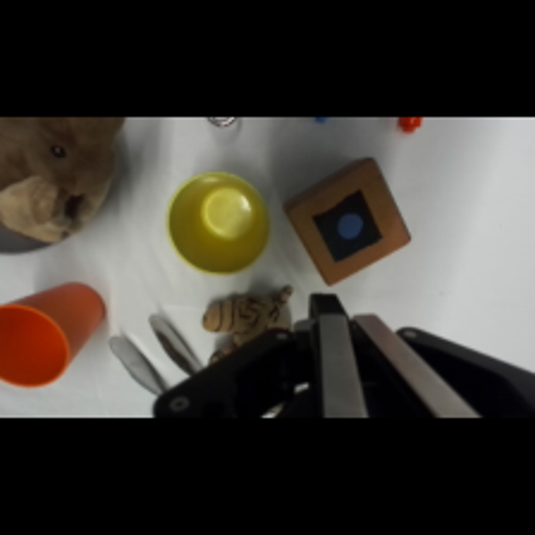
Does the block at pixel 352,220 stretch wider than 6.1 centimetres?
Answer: yes
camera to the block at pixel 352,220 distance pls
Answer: 26.7 centimetres
